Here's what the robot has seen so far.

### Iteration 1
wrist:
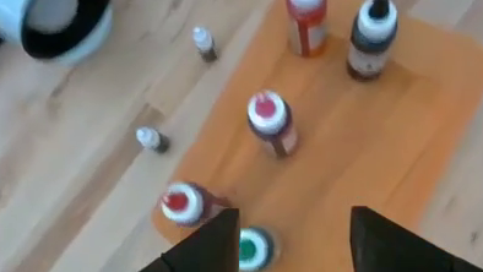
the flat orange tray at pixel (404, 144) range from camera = 0.363 metres.

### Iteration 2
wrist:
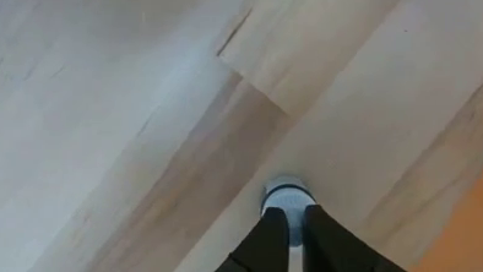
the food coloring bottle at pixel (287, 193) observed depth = 0.122 metres.
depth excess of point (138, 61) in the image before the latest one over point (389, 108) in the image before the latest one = 0.068 metres.
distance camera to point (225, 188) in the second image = 0.150 metres.
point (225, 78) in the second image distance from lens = 0.147 metres.
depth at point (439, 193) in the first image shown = 0.345 metres.
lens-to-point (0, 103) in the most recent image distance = 0.151 metres.
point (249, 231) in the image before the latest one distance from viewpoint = 0.275 metres.
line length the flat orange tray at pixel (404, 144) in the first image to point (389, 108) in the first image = 0.037 metres.
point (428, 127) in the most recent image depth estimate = 0.145 metres.
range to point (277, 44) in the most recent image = 0.145 metres.
